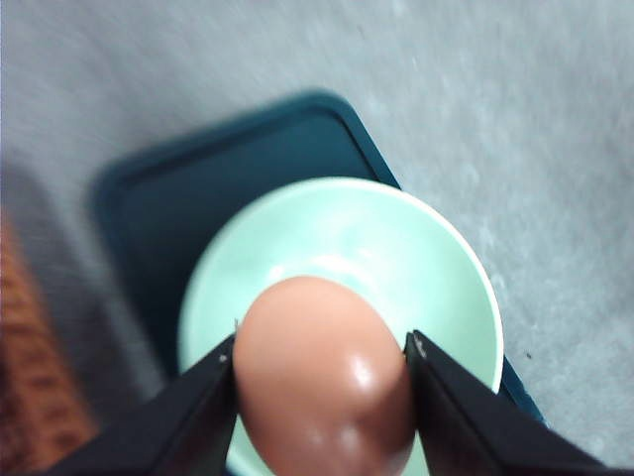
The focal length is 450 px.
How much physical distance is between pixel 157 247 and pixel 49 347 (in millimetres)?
82

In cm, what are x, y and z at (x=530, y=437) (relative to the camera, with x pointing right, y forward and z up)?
(3.4, 7.7, -3.4)

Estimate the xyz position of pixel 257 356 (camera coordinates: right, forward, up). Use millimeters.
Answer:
(-17, 106, -28)

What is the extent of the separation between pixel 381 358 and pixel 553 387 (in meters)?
0.208

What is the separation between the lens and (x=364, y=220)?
0.760 ft

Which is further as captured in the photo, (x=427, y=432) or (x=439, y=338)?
(x=439, y=338)

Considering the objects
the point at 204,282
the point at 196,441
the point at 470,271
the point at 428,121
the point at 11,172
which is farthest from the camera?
the point at 428,121

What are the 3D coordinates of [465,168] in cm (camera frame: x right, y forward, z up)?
(8.9, 29.7, 4.6)

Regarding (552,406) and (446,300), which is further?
(552,406)

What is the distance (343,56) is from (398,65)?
3.9cm

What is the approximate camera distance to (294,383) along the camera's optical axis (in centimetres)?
10.1

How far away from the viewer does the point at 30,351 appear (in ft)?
0.541

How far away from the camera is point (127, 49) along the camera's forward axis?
28.0 centimetres

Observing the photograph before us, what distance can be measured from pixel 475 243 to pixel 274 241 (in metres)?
0.133

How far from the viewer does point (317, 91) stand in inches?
11.17

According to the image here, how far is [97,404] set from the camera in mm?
215

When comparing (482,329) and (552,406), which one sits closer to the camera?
(482,329)

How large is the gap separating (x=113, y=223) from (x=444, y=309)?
18.0 centimetres

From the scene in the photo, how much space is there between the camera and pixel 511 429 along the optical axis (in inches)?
3.12

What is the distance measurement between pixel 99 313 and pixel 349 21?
24.6 cm

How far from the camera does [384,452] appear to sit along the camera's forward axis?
100 millimetres

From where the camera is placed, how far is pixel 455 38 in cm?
32.8

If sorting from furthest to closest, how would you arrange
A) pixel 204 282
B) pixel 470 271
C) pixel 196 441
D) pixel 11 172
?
1. pixel 11 172
2. pixel 470 271
3. pixel 204 282
4. pixel 196 441
